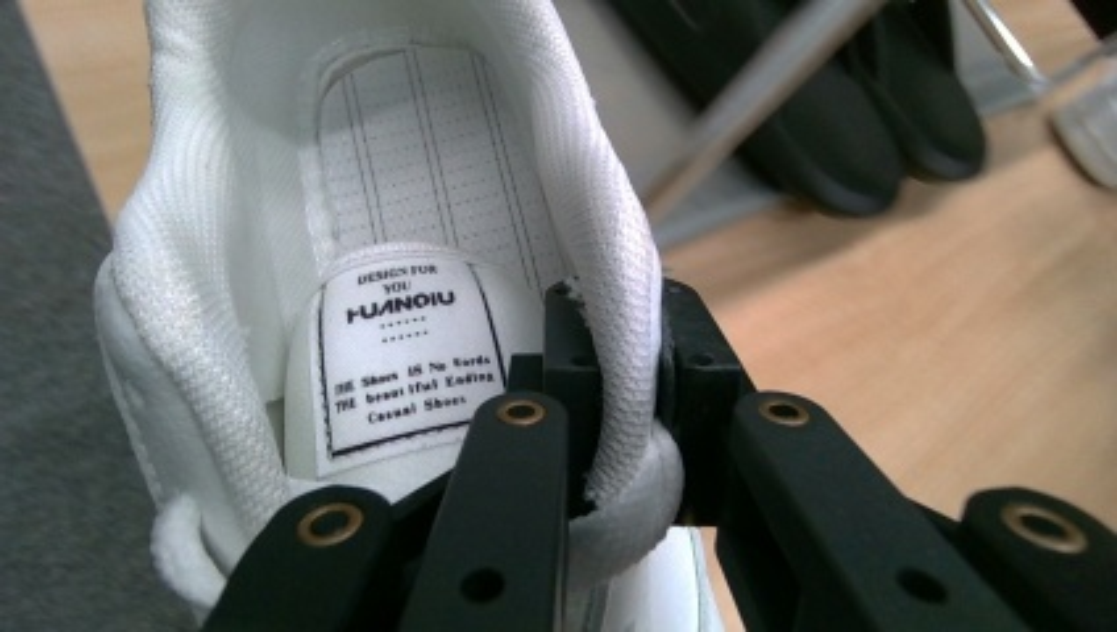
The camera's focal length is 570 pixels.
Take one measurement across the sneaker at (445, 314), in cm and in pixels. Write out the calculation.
Actual size ≈ 8.5 cm
Opposite edges: (98, 314), (657, 314)
Size in the image = 657 - 98 = 559 px
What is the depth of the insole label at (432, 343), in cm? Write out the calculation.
Actual size ≈ 3.5 cm
Opposite edges: (323, 376), (492, 325)
Size in the image = sqrt((492 - 323)^2 + (376 - 325)^2) = 177 px
Depth = focal length * actual size / size in the image = 570 * 3.5 / 177 = 11.3 cm
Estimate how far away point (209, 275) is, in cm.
9.5
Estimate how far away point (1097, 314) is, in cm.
39.5
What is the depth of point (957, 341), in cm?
33.2
